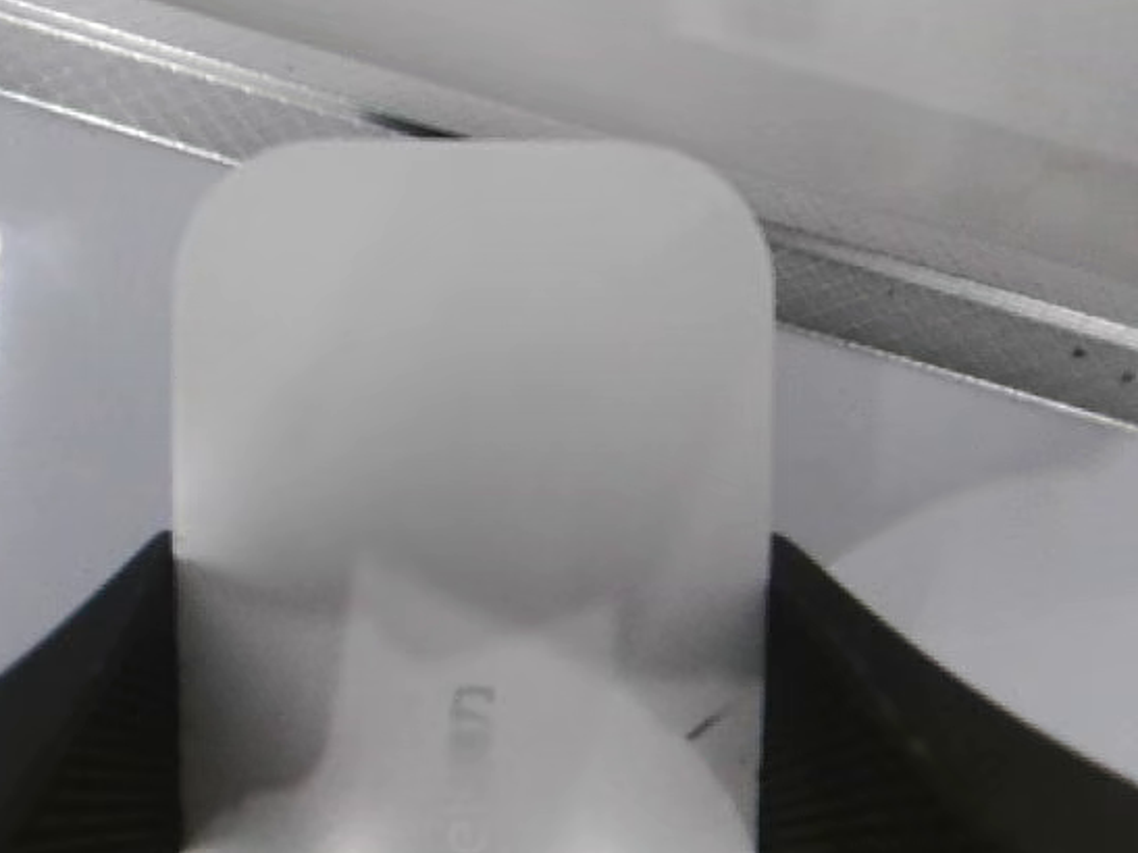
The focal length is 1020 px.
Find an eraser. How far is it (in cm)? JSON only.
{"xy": [473, 440], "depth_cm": 10.2}
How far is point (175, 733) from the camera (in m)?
0.104
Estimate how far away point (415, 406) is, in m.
0.101
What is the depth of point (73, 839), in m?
0.078
